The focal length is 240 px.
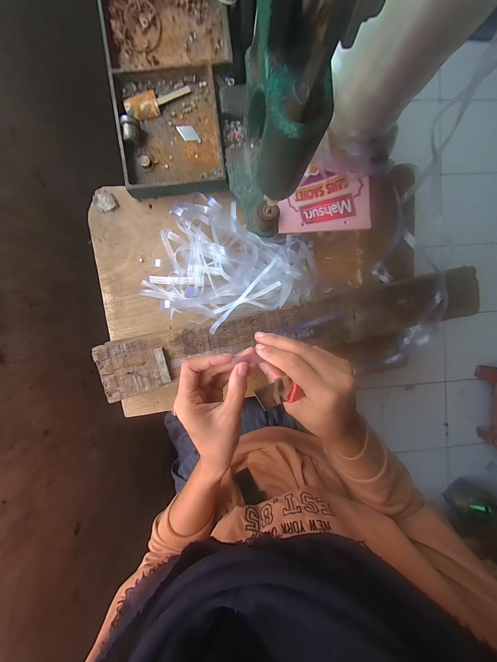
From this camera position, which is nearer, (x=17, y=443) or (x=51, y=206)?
(x=17, y=443)

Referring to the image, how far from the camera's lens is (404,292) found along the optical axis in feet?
1.058

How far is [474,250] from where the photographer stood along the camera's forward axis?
44.25 inches

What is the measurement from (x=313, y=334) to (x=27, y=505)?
44.4 centimetres

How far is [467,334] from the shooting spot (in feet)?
3.703

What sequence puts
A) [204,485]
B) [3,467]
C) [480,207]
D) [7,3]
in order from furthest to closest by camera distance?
1. [480,207]
2. [7,3]
3. [3,467]
4. [204,485]

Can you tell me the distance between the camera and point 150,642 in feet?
0.366

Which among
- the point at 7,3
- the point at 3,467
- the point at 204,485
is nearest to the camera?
the point at 204,485

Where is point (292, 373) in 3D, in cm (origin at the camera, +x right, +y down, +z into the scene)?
(3.7, 3.6, 20.0)

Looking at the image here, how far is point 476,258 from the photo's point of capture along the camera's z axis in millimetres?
1132

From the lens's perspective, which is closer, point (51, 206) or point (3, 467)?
point (3, 467)

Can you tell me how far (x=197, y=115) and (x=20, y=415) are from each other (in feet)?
1.518

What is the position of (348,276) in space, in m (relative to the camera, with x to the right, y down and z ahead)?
(0.153, -0.083, 0.361)

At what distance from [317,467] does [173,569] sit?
0.252 m

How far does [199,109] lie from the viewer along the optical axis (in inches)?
12.13

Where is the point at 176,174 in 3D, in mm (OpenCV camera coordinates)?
(-95, -207, 313)

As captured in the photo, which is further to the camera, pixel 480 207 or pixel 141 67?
pixel 480 207

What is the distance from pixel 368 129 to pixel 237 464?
47.2 cm

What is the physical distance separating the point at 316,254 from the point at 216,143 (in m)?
0.201

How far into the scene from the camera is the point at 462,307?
331 millimetres

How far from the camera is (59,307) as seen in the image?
40.5 centimetres

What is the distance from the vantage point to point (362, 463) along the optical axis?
0.267m

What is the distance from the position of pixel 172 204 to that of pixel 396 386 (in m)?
1.118
